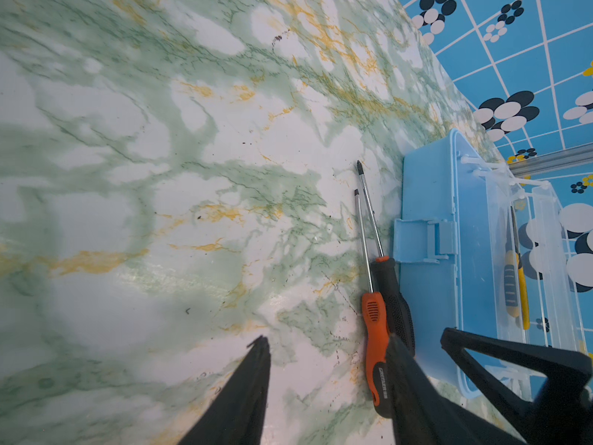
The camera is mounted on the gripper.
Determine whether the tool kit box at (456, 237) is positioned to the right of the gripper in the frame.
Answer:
yes
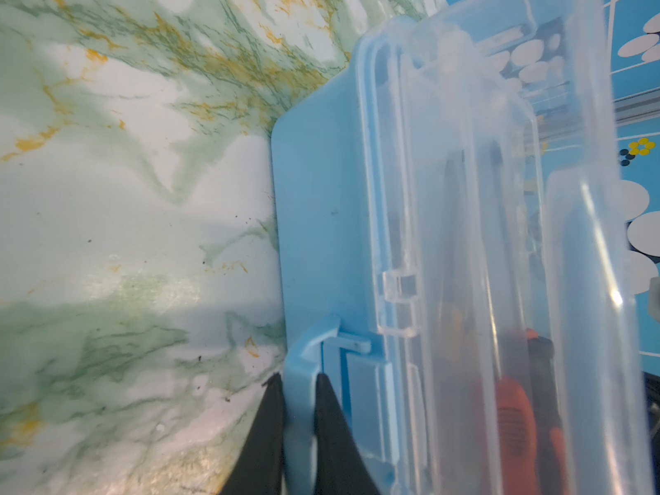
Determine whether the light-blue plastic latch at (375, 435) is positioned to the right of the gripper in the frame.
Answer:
yes
